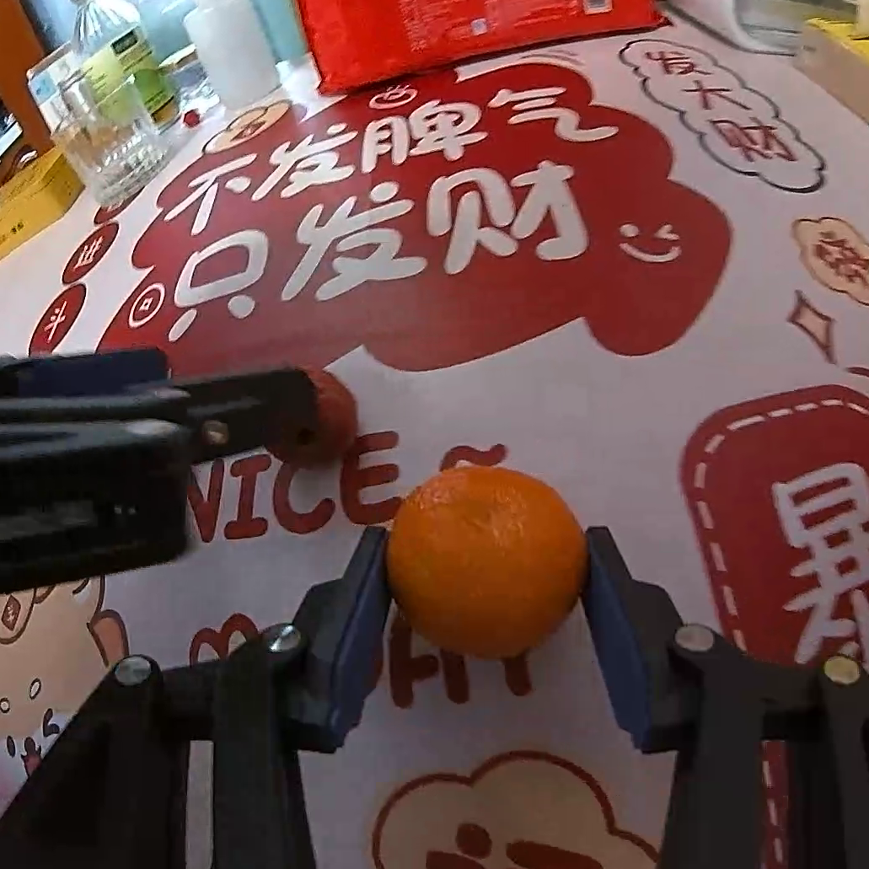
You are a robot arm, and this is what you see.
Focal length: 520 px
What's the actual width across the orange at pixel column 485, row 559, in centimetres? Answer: about 4.3 cm
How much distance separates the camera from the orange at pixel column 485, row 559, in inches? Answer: about 3.9 in
